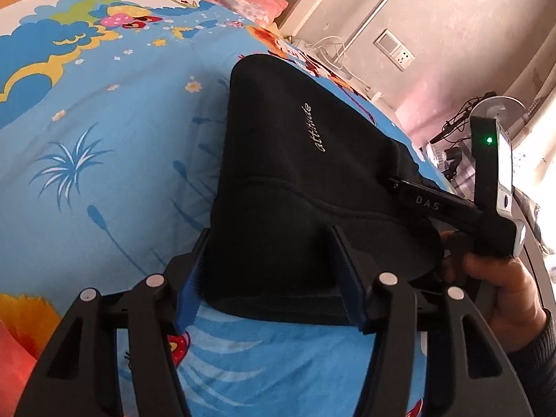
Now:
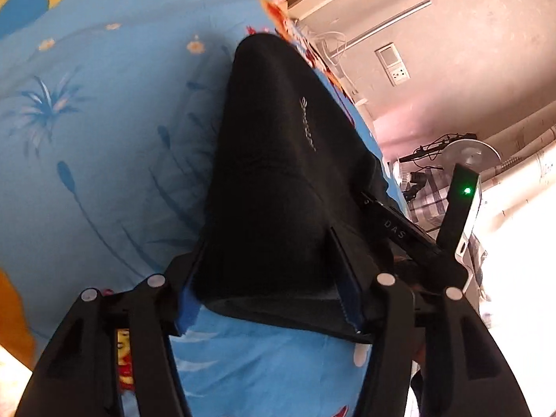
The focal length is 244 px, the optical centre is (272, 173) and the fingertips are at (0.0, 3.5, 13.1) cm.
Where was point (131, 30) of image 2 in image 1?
[130, 87]
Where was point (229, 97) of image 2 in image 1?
[228, 123]
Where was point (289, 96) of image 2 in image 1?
[286, 108]
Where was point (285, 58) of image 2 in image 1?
[278, 74]
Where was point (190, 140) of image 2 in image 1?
[205, 168]
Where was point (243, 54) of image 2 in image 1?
[235, 80]
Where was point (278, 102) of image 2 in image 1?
[269, 117]
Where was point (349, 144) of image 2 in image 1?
[366, 138]
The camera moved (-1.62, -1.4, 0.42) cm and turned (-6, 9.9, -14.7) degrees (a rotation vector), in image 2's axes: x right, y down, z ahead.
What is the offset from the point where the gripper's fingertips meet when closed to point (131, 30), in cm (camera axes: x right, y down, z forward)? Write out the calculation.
In image 1: (130, 87)
Lens distortion: too large to triangulate
Estimated depth ≈ 13.4 cm
Right of the camera ≈ -10.4 cm
Down from the camera ≈ -10.5 cm
From the fingertips = (right, down, depth) - fingertips = (-10.4, -10.5, 13.4) - (0.0, 3.5, 13.1) = (-10.4, -14.0, 0.3) cm
Between the fingers? no
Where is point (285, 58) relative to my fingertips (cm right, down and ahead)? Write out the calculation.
In image 1: (278, 74)
Lens distortion: small
Without the rotation = (278, 74) rotated by (6, -9.9, 14.7) degrees = (265, 42)
Shift in x = 265 - 285 = -20 px
Pixels from centre = 265 - 272 = -7 px
Depth = (focal length * move right - pixels from centre * move ahead) / shift = (244 * (-1.62) - (-7) * 0.42) / (-20) = (-395.28 - (-2.94)) / (-20) = -392.34 / (-20) = 19.6 cm
Right of the camera ≈ 1.1 cm
Down from the camera ≈ -10.0 cm
From the fingertips = (right, down, depth) - fingertips = (1.1, -10.0, 19.6) - (0.0, 3.5, 13.1) = (1.1, -13.5, 6.5) cm
Between the fingers? no
